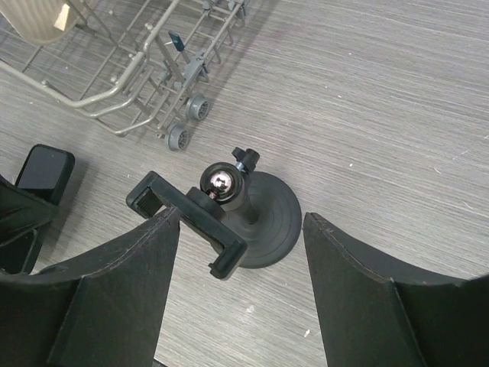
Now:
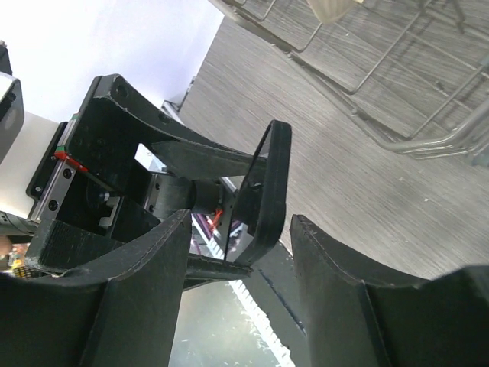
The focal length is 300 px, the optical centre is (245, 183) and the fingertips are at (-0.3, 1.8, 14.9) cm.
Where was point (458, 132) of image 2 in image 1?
[119, 85]
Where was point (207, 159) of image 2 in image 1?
out of view
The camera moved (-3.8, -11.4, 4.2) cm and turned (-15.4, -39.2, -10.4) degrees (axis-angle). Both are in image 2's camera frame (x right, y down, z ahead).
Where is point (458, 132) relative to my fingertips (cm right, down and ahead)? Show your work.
Match in image 1: (119, 85)
Lens distortion: small
With the camera's turn undone = (119, 85) rotated by (15.4, 39.2, 10.4) degrees = (362, -19)
Disparity in y = -19 - 132 = -151 px
Pixels from centre = -19 - 183 = -202 px
Depth = (focal length * move down - pixels from centre * move ahead) / disparity = (300 * (-11.4) - (-202) * 4.2) / (-151) = (-3420 - (-848.4)) / (-151) = -2571.6 / (-151) = 17.0 cm
Right of the camera = (x - centre x) * depth / focal length = (458 - 245) * 17.0 / 300 = 12.1 cm
Down from the camera = (y - centre y) * depth / focal length = (132 - 183) * 17.0 / 300 = -2.9 cm
From the fingertips = (right, down, depth) - fingertips = (12.1, -2.9, 17.0) - (-0.3, 1.8, 14.9) = (12.4, -4.7, 2.1) cm
Between the fingers? no
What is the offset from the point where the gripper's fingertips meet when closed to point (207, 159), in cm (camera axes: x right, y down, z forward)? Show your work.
Match in image 1: out of view, so can't triangulate
Depth by eye ≈ 22.3 cm
Right of the camera = (x - centre x) * depth / focal length = (207 - 245) * 22.3 / 300 = -2.8 cm
Down from the camera = (y - centre y) * depth / focal length = (159 - 183) * 22.3 / 300 = -1.8 cm
From the fingertips = (right, down, depth) - fingertips = (-2.8, -1.8, 22.3) - (-0.3, 1.8, 14.9) = (-2.5, -3.6, 7.4) cm
Between the fingers? no
